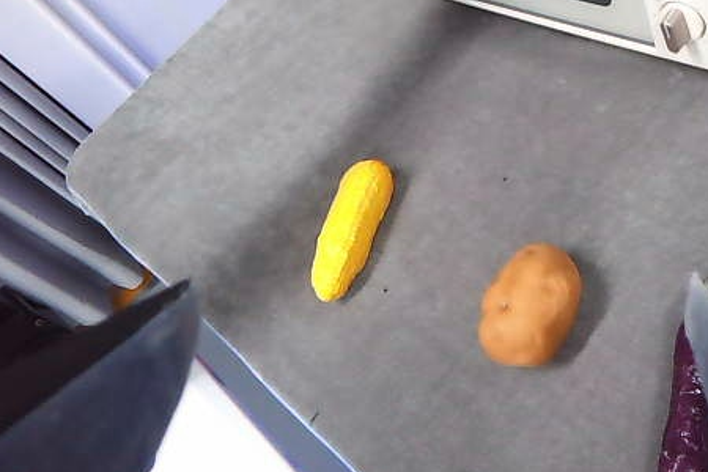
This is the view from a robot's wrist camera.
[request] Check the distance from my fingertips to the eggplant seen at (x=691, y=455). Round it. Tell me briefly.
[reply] Estimated at 34 centimetres.
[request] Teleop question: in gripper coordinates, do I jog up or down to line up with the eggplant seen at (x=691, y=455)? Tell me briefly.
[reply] Go down.
